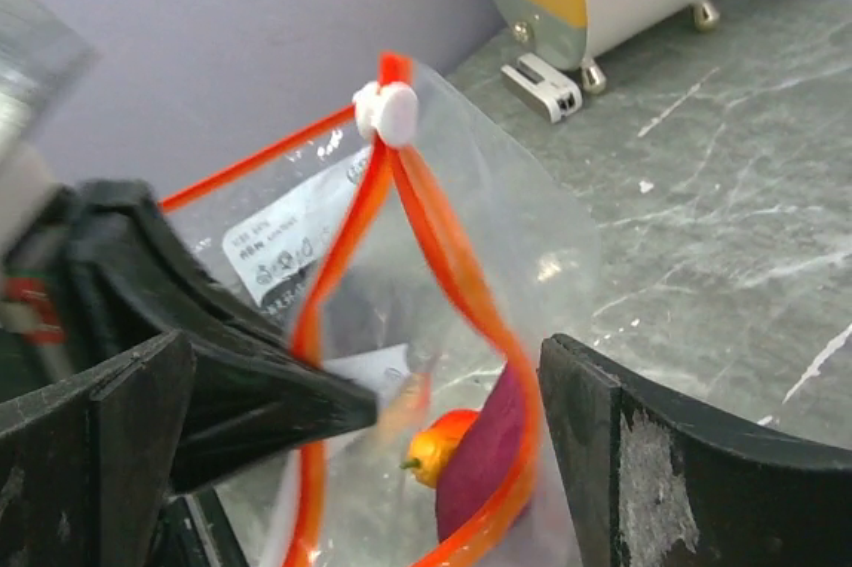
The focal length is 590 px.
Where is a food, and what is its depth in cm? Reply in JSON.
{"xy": [434, 444], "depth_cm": 33.3}
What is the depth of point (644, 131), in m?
0.53
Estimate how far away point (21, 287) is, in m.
0.14
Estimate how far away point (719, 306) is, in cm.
39.6
